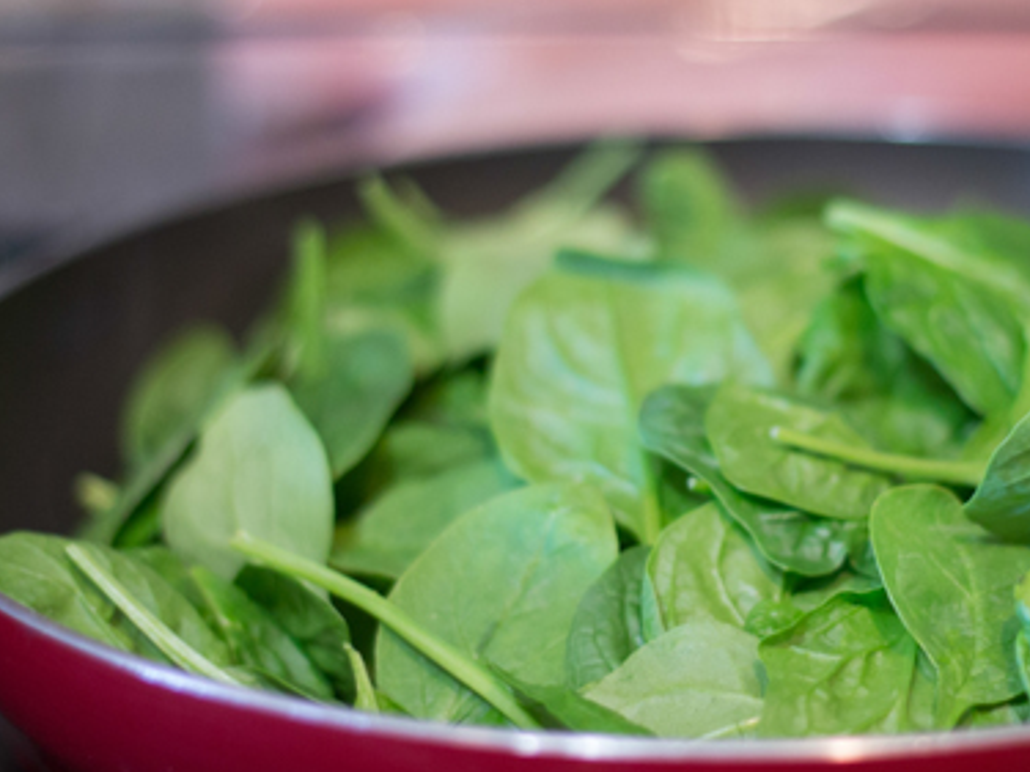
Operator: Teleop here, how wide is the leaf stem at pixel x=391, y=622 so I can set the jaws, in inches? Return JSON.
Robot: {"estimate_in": 0.1}
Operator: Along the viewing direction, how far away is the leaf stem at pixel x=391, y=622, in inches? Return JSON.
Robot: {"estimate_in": 9.8}
